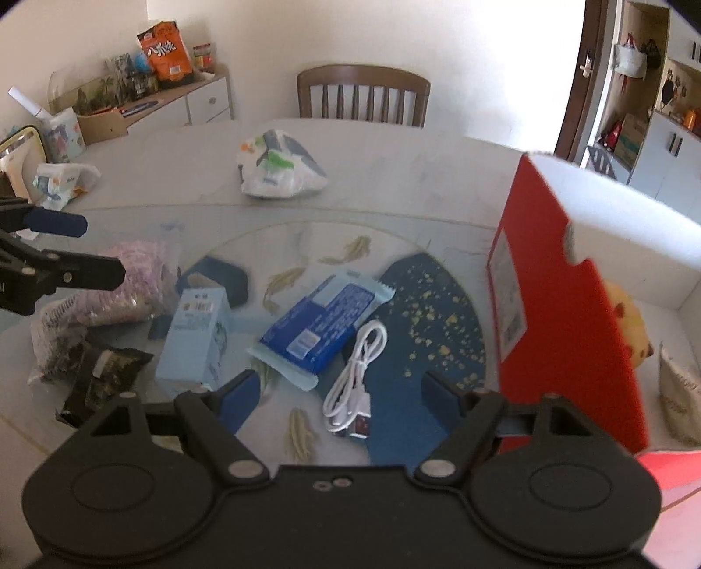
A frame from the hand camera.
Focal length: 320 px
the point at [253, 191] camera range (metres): 0.309
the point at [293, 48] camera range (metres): 0.889
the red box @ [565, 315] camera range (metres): 0.124
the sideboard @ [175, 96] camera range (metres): 0.726
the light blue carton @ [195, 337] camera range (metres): 0.176
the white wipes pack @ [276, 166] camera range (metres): 0.300
